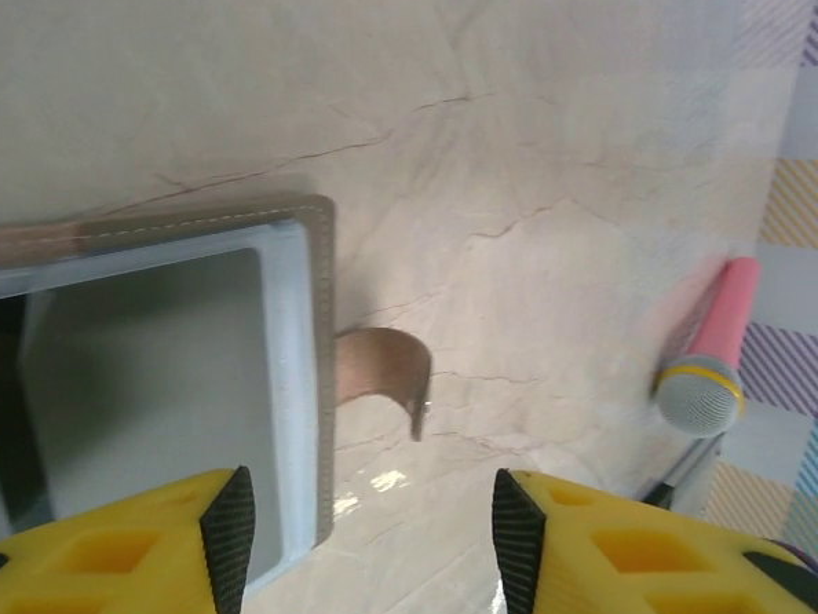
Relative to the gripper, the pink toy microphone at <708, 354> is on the right.
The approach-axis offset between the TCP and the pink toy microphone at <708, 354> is 24.7 cm.
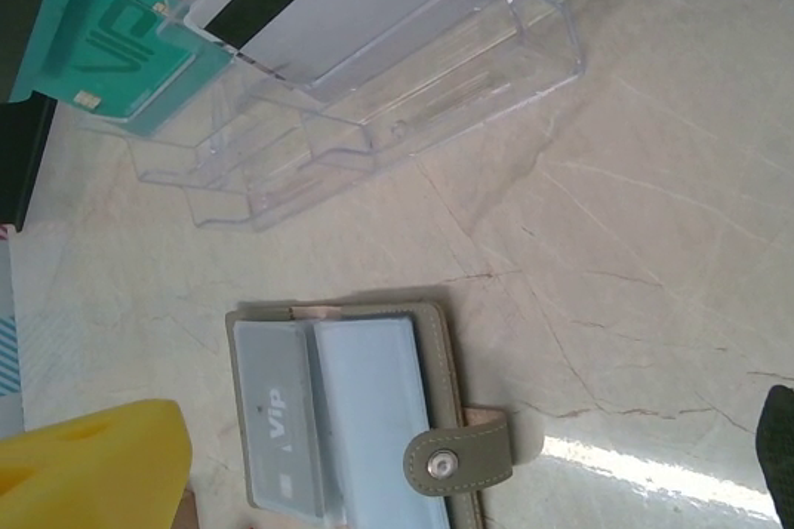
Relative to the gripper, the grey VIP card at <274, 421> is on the left.
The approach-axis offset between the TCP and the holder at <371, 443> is 10.4 cm.
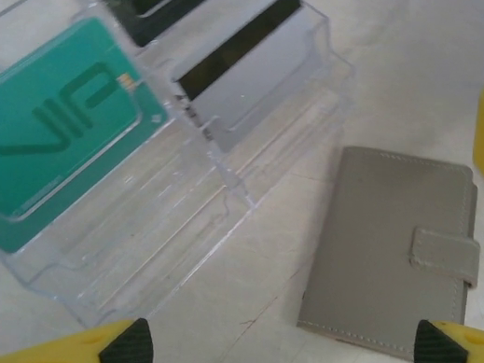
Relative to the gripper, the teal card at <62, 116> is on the left.
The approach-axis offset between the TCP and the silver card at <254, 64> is 13.7 cm.
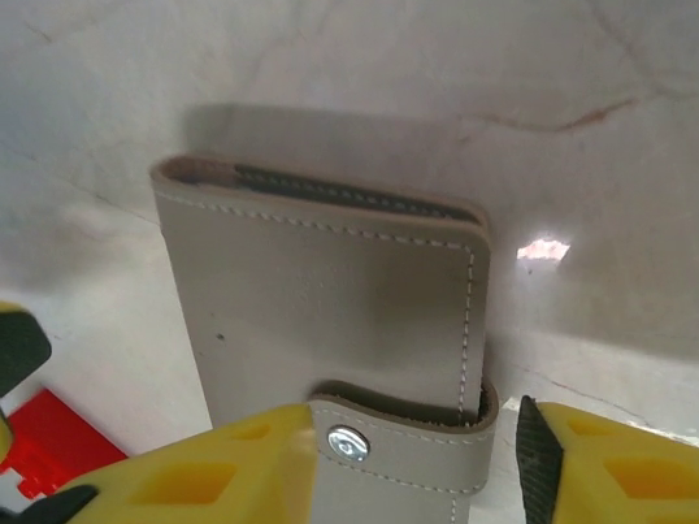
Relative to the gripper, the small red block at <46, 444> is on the left.
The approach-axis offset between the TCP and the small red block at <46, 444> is 7.5 cm.
